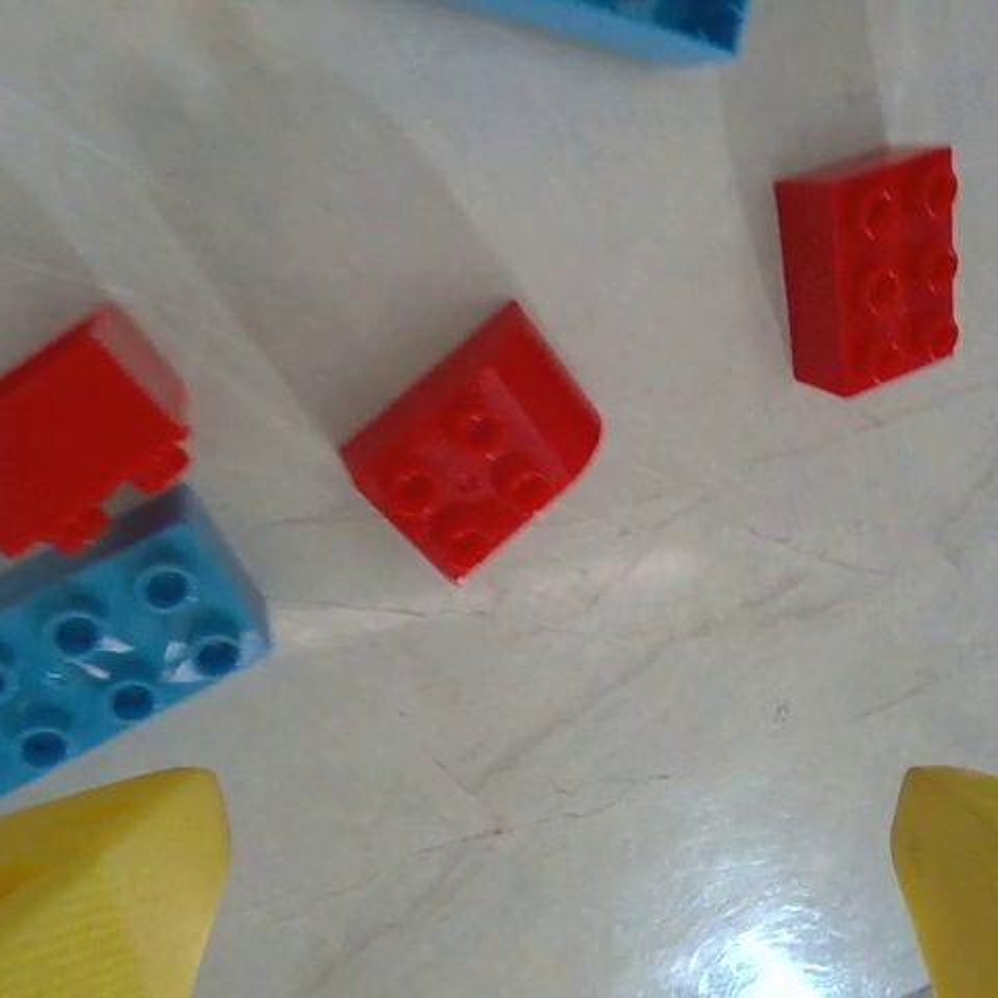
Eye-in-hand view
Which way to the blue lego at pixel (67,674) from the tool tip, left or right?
left
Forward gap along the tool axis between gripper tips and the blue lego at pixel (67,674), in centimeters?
4.5
